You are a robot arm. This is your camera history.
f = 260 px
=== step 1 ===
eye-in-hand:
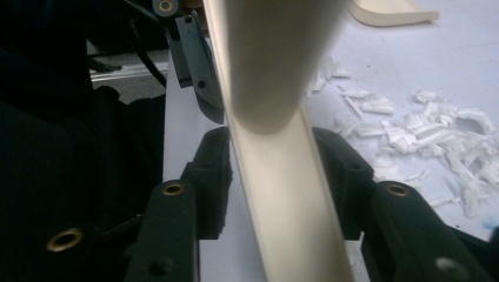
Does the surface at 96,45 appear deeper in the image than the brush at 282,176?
yep
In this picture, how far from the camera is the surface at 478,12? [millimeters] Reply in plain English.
I'd say 350 mm.
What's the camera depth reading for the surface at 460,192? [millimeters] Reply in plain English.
Approximately 192 mm.
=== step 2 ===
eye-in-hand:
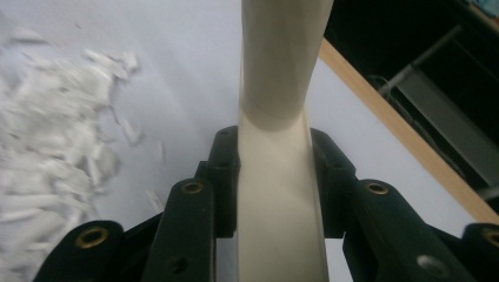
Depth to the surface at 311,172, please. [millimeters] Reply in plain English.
About 87 mm.
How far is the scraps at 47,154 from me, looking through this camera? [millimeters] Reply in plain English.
I'd say 160 mm.
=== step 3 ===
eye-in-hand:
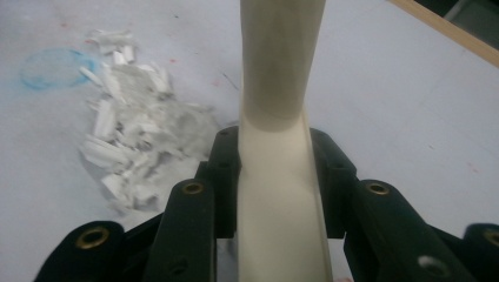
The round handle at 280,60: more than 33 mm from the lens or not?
yep
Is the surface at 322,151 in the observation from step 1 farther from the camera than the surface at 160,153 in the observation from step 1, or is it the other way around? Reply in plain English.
That would be the surface at 160,153 in the observation from step 1.
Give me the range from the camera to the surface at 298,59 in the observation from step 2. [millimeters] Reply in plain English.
Somewhere near 79 mm.
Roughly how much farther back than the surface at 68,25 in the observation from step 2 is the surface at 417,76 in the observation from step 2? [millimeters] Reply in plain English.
Depth difference is 1144 mm.
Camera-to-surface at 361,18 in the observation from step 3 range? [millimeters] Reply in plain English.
Its depth is about 318 mm.
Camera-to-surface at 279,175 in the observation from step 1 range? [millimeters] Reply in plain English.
Close to 84 mm.
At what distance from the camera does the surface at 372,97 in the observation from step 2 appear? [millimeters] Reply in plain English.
It's 401 mm away.
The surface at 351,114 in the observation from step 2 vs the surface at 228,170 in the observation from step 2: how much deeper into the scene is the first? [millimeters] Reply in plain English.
Approximately 245 mm.
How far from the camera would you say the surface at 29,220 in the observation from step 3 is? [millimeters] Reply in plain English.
140 mm or so.
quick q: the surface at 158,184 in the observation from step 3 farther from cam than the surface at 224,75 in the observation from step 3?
nope
